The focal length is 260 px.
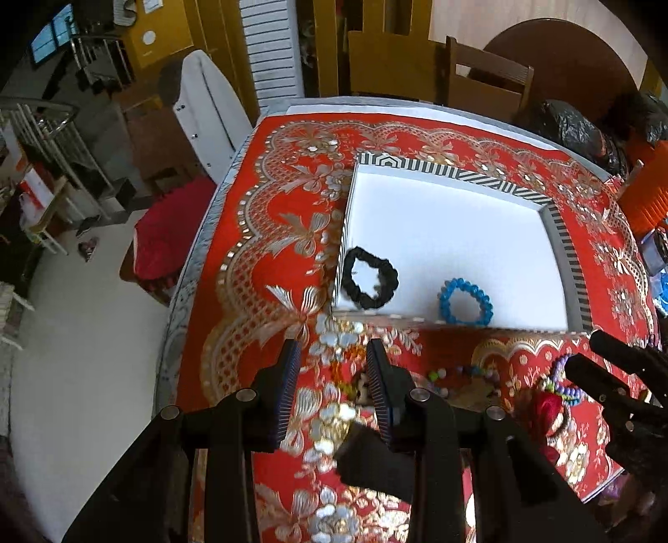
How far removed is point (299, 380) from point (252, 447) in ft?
0.553

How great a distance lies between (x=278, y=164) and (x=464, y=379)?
0.390 metres

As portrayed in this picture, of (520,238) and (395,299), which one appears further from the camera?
(520,238)

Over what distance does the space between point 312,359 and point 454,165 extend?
0.379 metres

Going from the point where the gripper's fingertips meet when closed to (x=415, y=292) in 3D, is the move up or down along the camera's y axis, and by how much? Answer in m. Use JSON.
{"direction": "up", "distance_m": 0.022}

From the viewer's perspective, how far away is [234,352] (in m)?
0.241

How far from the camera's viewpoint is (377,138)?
15.92 inches

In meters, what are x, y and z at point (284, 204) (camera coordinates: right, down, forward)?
(-0.067, -0.102, 0.330)

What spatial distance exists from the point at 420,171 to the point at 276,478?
1.346ft

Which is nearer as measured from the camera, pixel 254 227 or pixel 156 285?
pixel 254 227

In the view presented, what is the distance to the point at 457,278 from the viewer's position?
27.0cm

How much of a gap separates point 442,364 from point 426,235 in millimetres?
155

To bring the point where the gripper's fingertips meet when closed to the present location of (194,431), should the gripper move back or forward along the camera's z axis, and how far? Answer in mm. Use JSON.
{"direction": "back", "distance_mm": 67}

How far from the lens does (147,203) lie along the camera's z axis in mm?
1489

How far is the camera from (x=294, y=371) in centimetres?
10.2

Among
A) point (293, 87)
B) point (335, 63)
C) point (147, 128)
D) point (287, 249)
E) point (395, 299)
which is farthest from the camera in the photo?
point (293, 87)

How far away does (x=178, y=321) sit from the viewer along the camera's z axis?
0.258m

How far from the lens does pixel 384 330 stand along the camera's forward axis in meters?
0.248

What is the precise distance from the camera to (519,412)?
0.197 m

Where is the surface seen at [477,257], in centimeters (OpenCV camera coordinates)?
(17.7, -2.9, 28.2)

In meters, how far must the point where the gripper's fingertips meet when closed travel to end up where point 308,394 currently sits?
0.118

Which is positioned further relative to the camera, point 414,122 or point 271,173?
point 414,122

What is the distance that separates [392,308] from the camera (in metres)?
0.255

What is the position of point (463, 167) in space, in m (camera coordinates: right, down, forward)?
(0.222, -0.194, 0.370)

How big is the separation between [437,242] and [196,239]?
31.5cm

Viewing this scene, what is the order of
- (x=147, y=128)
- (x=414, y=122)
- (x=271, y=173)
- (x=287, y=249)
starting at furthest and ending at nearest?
(x=147, y=128), (x=414, y=122), (x=271, y=173), (x=287, y=249)

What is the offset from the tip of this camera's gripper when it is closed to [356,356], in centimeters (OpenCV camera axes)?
(2.1, 3.7, 10.7)
